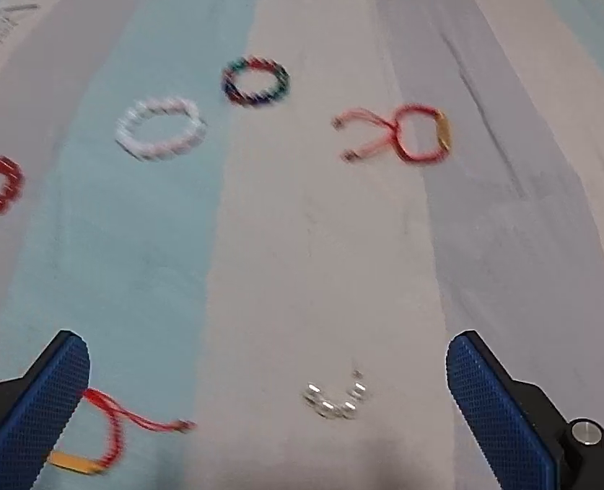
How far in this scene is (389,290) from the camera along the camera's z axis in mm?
271

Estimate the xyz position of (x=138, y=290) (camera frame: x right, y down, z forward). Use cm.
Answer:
(-10.3, 2.9, 26.6)

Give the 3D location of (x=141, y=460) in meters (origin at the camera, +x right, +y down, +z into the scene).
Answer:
(-0.086, 0.120, 0.213)

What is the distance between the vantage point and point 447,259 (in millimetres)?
282

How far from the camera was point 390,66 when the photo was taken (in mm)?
391

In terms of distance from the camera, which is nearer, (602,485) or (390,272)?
(602,485)

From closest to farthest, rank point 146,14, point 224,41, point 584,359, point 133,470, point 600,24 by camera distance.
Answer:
1. point 133,470
2. point 584,359
3. point 224,41
4. point 146,14
5. point 600,24

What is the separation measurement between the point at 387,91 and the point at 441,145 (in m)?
0.076

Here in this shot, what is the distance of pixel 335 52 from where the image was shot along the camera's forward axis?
0.402 meters

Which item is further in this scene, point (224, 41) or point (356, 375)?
point (224, 41)

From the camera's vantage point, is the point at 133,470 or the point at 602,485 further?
the point at 133,470

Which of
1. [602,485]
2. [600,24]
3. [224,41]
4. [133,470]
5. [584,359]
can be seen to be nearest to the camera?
[602,485]

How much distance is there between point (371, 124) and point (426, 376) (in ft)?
0.658

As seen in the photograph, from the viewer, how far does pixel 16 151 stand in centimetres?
32.4

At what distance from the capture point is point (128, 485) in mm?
205

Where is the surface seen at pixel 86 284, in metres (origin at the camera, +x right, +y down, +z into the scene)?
(-0.140, 0.028, 0.266)

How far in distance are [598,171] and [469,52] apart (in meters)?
0.184

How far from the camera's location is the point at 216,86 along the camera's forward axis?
1.217ft

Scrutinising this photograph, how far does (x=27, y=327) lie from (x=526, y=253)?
1.120ft

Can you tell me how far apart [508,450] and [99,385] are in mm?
227

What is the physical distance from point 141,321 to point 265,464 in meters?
0.112

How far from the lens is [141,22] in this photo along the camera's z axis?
1.436 feet

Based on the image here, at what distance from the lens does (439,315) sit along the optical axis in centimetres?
26.2
